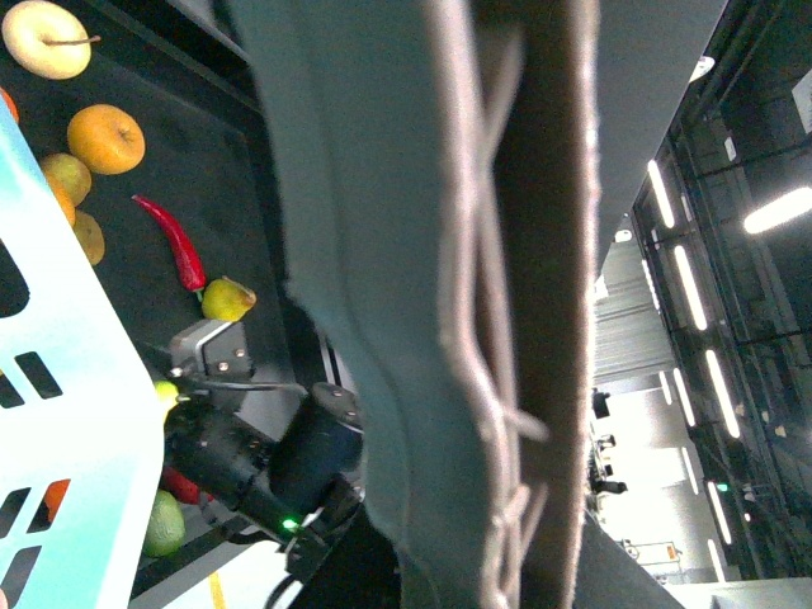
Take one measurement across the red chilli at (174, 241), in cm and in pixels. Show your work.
Real size ≈ 13.9 cm
Opposite edges: (150, 199), (201, 288)
Apparent size = √((201 − 150)² + (288 − 199)²) = 103 px
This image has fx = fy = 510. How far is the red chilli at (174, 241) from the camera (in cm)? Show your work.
Depth = focal length × real size / apparent size = 510 × 13.9 / 103 = 68.8 cm
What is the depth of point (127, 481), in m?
0.222
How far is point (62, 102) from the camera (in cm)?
61.2
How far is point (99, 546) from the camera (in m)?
0.206
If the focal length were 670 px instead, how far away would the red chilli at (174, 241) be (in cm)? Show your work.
Depth = focal length × real size / apparent size = 670 × 13.9 / 103 = 90.4 cm
